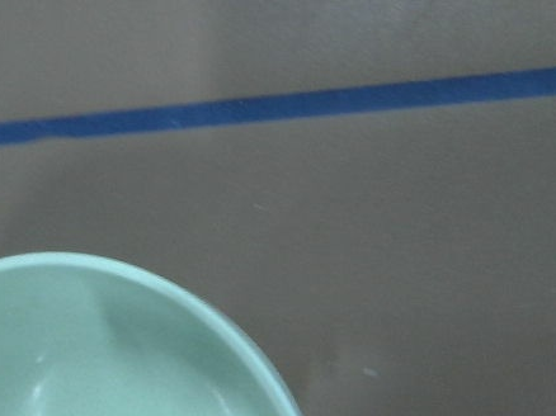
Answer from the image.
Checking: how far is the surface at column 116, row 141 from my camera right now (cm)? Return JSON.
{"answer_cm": 23.9}
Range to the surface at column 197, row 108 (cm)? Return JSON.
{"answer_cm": 23.3}
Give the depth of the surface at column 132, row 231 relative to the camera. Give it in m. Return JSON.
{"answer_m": 0.237}
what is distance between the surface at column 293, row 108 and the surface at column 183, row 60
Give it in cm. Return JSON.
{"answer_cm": 5.0}
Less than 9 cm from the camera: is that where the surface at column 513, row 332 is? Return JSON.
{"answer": false}
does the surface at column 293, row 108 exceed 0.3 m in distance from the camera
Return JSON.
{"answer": false}
